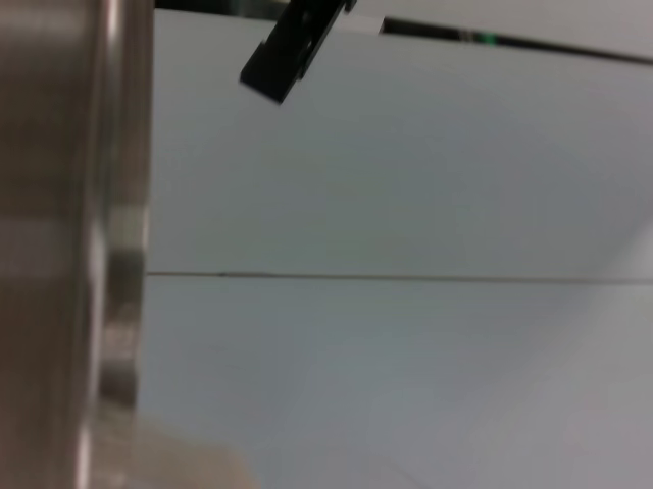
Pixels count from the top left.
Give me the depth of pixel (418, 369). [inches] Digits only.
21.7
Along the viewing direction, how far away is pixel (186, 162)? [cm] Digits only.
61.5
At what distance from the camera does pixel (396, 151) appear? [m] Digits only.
0.636
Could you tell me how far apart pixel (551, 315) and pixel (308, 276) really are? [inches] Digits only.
9.4
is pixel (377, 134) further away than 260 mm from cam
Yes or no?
Yes.
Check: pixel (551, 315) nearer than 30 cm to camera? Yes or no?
No.
